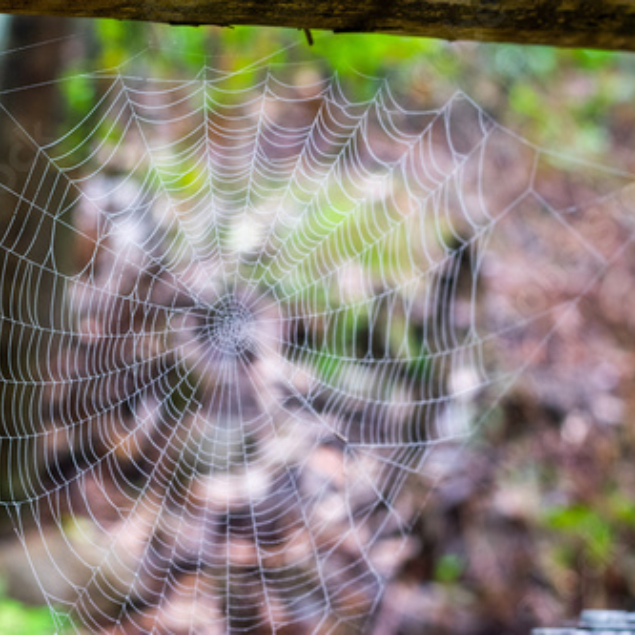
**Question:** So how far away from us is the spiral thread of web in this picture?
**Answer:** 66.4 centimetres

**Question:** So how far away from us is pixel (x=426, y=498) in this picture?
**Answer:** 75.7 centimetres

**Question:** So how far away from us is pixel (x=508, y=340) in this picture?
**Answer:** 83.8 centimetres

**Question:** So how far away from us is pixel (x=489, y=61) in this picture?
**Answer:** 87.3 centimetres

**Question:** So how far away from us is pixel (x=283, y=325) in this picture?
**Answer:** 67.3 centimetres

